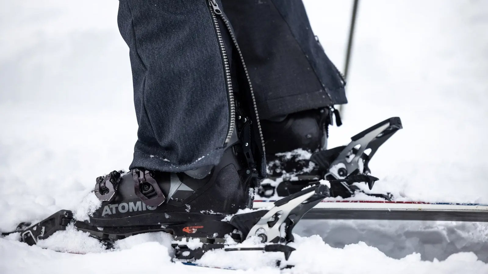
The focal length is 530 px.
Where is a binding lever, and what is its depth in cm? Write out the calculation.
Location: (280, 215)
Edge pixels: (243, 234), (328, 192)
Size in the image = sqrt((328 - 243)^2 + (234 - 192)^2) = 95 px
Actual size: about 16.5 cm
Depth = focal length * actual size / size in the image = 530 * 16.5 / 95 = 92.1 cm
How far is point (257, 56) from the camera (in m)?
1.190
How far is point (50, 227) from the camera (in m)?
0.996
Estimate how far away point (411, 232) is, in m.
1.070
